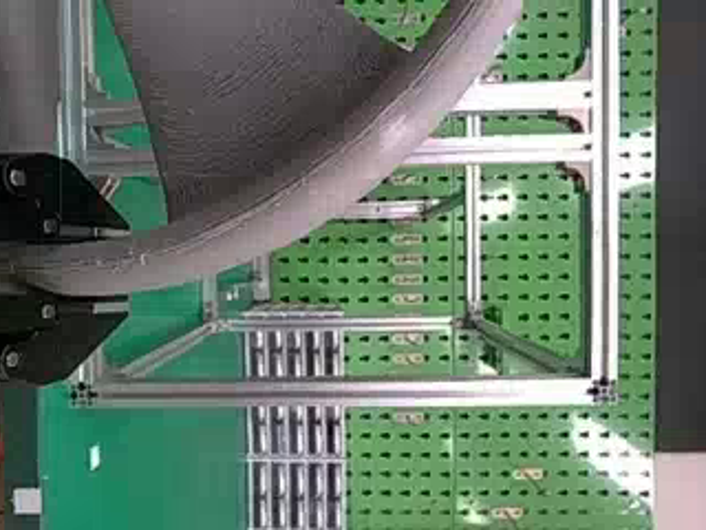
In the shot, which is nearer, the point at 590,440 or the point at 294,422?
the point at 294,422

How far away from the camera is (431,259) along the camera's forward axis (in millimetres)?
1214

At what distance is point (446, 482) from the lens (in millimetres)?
1225

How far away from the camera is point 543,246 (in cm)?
121.9

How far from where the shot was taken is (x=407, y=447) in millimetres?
1221

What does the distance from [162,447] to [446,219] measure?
2.841ft

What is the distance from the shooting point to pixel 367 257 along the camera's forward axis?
1.21 meters

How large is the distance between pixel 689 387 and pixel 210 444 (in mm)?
1247

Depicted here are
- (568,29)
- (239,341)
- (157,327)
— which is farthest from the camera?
(568,29)

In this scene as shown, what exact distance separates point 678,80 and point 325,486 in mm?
1335

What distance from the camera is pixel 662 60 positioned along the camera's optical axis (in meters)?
1.27

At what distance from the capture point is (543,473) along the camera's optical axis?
4.032 feet

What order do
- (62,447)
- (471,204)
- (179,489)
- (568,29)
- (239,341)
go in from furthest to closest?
(568,29)
(239,341)
(471,204)
(179,489)
(62,447)

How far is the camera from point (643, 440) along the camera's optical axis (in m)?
1.23

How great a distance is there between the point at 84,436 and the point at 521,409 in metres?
1.08

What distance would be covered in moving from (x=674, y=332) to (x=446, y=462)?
0.69 meters

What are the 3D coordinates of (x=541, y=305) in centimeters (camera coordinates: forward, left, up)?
(122.2, -46.8, -10.2)

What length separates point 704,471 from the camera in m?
1.32

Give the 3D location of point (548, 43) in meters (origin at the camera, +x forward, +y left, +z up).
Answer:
(1.209, -0.479, 0.548)

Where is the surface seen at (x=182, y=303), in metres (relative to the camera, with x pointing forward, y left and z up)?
(0.665, 0.245, -0.055)

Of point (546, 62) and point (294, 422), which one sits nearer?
point (294, 422)

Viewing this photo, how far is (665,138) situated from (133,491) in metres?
1.42
